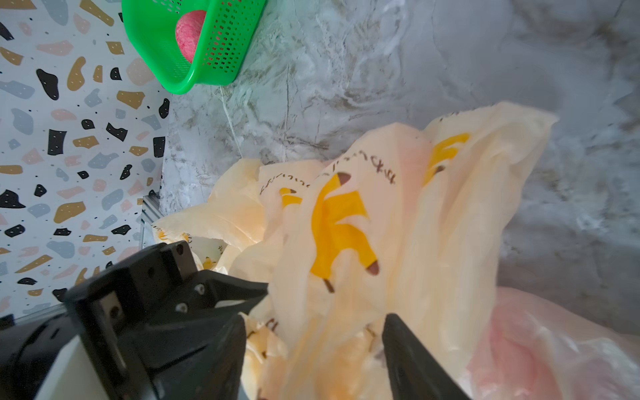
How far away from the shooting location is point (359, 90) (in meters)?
0.294

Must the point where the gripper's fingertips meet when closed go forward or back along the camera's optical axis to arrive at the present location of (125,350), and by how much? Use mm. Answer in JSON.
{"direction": "forward", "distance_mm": 26}

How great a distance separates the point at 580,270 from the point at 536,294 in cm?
4.0

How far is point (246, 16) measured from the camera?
0.338 m

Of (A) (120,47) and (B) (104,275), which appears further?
(A) (120,47)

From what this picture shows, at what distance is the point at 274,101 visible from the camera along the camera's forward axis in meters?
0.369

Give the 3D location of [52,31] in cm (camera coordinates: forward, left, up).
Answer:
(41.1, 48.3, 28.7)

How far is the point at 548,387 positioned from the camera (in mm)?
156

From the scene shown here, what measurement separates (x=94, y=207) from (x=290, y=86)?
1.993ft

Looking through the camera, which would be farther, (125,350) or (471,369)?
(471,369)

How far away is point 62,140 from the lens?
1.581 feet

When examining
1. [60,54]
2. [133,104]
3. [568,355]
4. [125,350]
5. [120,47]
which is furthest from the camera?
[133,104]

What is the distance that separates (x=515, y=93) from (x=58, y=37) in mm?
729

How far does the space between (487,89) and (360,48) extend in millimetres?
152

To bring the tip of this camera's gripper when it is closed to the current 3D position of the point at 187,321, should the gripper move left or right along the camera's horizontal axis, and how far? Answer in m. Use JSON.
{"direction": "left", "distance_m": 0.071}

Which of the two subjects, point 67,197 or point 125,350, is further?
point 67,197

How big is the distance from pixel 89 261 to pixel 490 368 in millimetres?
888

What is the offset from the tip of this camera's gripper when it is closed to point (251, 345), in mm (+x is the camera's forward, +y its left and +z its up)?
(18, 33, -18)

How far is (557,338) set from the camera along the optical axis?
0.153m

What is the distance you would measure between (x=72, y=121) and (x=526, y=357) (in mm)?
791

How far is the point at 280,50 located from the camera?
35.4 centimetres

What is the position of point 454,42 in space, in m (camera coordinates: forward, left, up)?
(0.236, -0.147, 0.154)

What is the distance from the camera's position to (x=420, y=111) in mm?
259

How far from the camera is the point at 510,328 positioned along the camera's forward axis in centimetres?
16.9

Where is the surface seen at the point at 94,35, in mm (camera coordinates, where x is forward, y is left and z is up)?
(451, 446, 308)

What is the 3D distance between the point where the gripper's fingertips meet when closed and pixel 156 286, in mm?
118

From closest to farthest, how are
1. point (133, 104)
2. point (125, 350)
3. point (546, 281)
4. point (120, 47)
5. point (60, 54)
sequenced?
point (125, 350)
point (546, 281)
point (60, 54)
point (120, 47)
point (133, 104)
